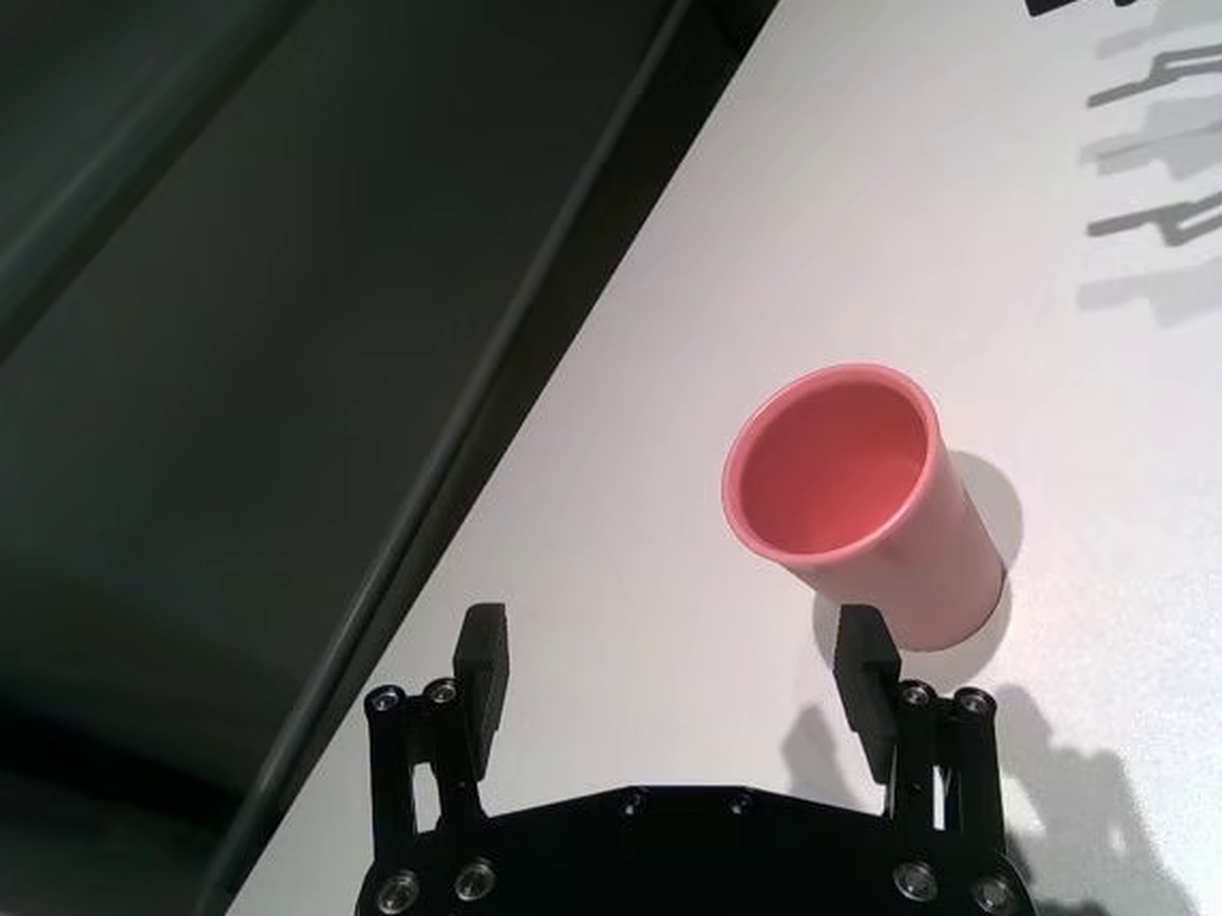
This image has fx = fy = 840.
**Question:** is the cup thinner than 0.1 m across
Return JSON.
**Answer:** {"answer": true}

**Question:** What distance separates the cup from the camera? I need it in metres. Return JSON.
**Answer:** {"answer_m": 0.282}

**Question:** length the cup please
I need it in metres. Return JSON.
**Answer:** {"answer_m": 0.095}

